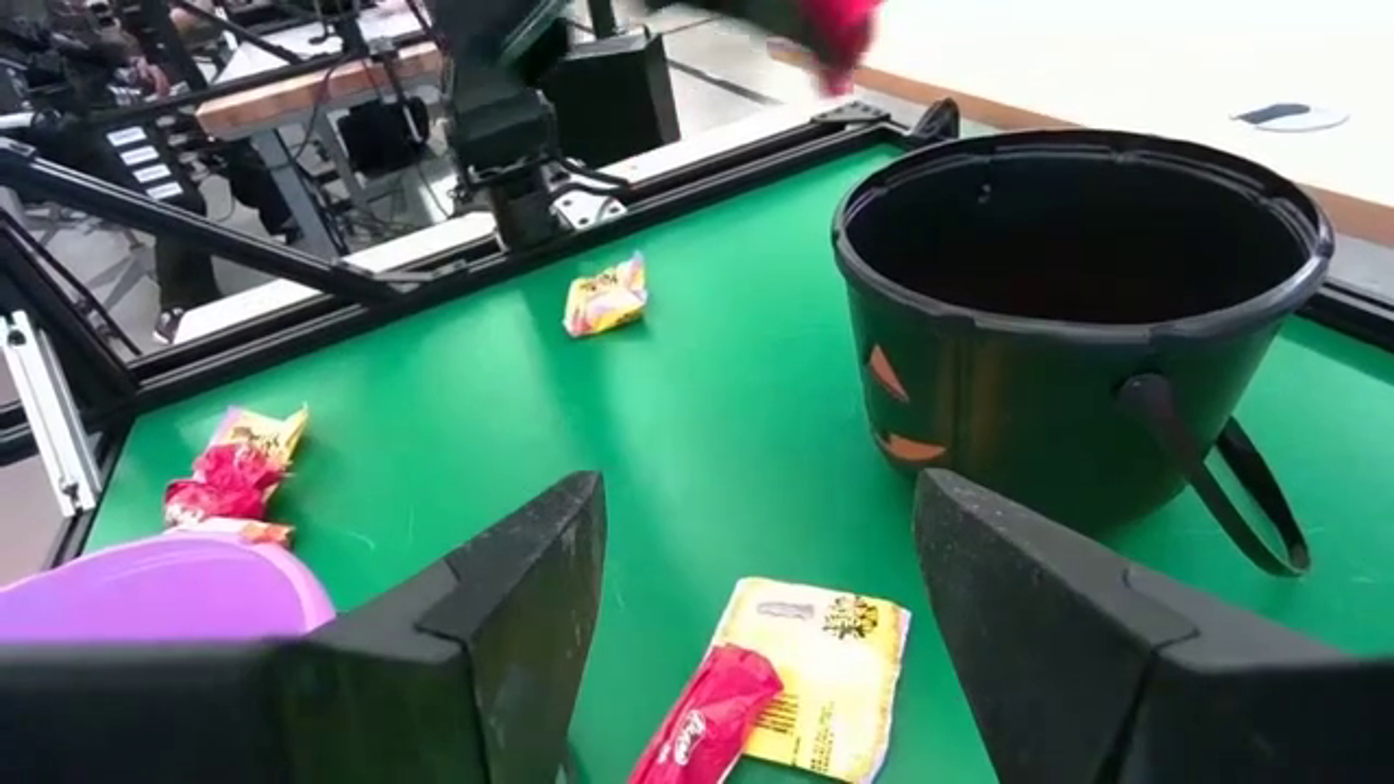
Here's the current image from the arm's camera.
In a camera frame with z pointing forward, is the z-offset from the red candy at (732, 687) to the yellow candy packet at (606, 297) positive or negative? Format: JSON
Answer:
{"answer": "positive"}
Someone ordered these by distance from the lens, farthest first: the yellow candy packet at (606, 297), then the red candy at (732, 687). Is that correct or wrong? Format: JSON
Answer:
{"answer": "correct"}
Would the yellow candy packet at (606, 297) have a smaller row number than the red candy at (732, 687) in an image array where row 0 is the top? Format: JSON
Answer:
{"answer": "yes"}
